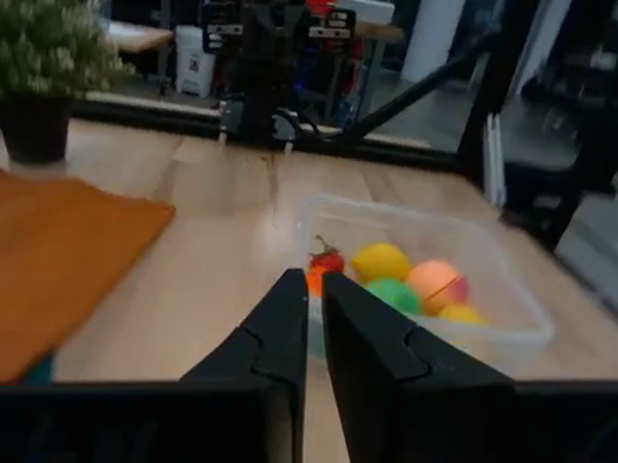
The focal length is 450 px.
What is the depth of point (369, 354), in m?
0.070
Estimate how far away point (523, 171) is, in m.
0.736
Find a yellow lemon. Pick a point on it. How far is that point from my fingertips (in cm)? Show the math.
Where the fingertips would meet: at (316, 296), depth ≈ 11.0 cm
Yellow lemon: at (380, 261), depth ≈ 38.3 cm
Ahead = object depth − fingertip depth = 38.3 − 11.0 = 27.3 cm
Right of the fingertips ≈ 8.0 cm
Down from the fingertips ≈ 1.8 cm
Straight-line distance = √(ahead² + right² + down²) = √(27.3² + 8.0² + 1.8²) = 28.5 cm
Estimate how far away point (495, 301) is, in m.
0.341
